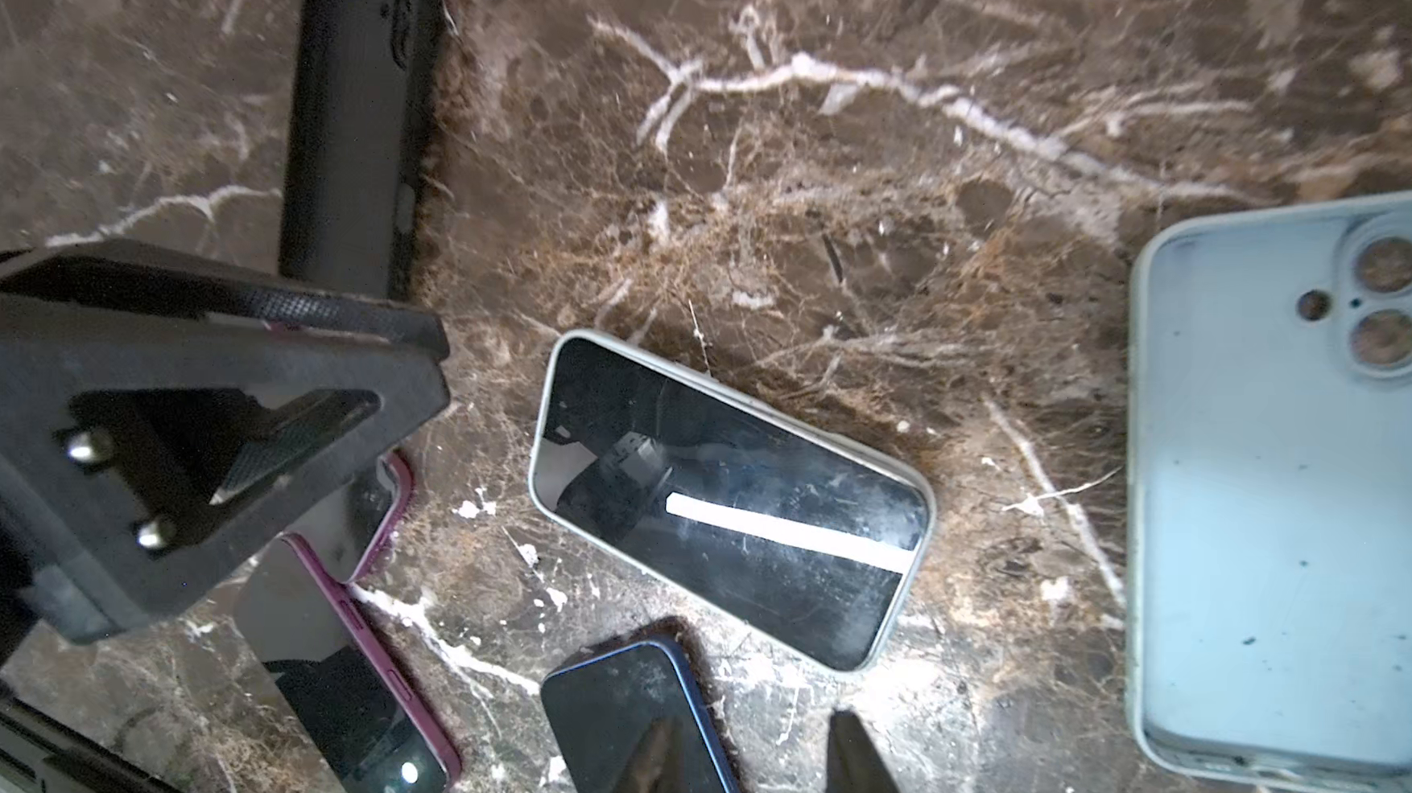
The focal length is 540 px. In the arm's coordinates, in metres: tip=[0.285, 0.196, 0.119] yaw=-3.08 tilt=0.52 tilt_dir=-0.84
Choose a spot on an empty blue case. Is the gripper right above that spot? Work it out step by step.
Empty blue case: at (1310, 493)
Going straight down, the gripper lands at: (840, 577)
Offset right in the picture ≈ 0.128 m
Offset up in the picture ≈ 0.032 m
Picture right, in the arm's axes = (cos(yaw), sin(yaw)) = (cos(-3.08), sin(-3.08)) = (-0.998, -0.062)
Picture up, in the arm's axes = (-sin(yaw), cos(yaw)) = (0.062, -0.998)
Move = offset right × picture right + offset up × picture up = 0.128 × (-0.998, -0.062) + 0.032 × (0.062, -0.998) = (-0.126, -0.040) m
Goal = tip + move = (0.285, 0.196) + (-0.126, -0.040) = (0.159, 0.156) m
Length of the move = √((-0.126)² + (-0.040)²) = 0.132 m
Lined up (within 0.02 m)? 0.132 ≥ 0.02, so no
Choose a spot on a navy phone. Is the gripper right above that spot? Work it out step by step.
Navy phone: at (622, 701)
Going straight down, the gripper lands at: (840, 577)
Offset right in the picture ≈ -0.087 m
Offset up in the picture ≈ -0.058 m
Picture right, in the arm's axes = (cos(yaw), sin(yaw)) = (cos(-3.08), sin(-3.08)) = (-0.998, -0.062)
Picture up, in the arm's axes = (-sin(yaw), cos(yaw)) = (0.062, -0.998)
Move = offset right × picture right + offset up × picture up = -0.087 × (-0.998, -0.062) + (-0.058) × (0.062, -0.998) = (0.083, 0.063) m
Goal = tip + move = (0.285, 0.196) + (0.083, 0.063) = (0.368, 0.259) m
Length of the move = √(0.083² + 0.063²) = 0.104 m
Lined up (within 0.02 m)? 0.104 ≥ 0.02, so no
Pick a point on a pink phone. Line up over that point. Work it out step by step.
Pink phone: at (349, 667)
Going straight down, the gripper lands at: (840, 577)
Offset right in the picture ≈ -0.241 m
Offset up in the picture ≈ -0.067 m
Picture right, in the arm's axes = (cos(yaw), sin(yaw)) = (cos(-3.08), sin(-3.08)) = (-0.998, -0.062)
Picture up, in the arm's axes = (-sin(yaw), cos(yaw)) = (0.062, -0.998)
Move = offset right × picture right + offset up × picture up = -0.241 × (-0.998, -0.062) + (-0.067) × (0.062, -0.998) = (0.236, 0.082) m
Goal = tip + move = (0.285, 0.196) + (0.236, 0.082) = (0.521, 0.278) m
Length of the move = √(0.236² + 0.082²) = 0.250 m
Lined up to begin with (within 0.02 m)? 0.250 ≥ 0.02, so no
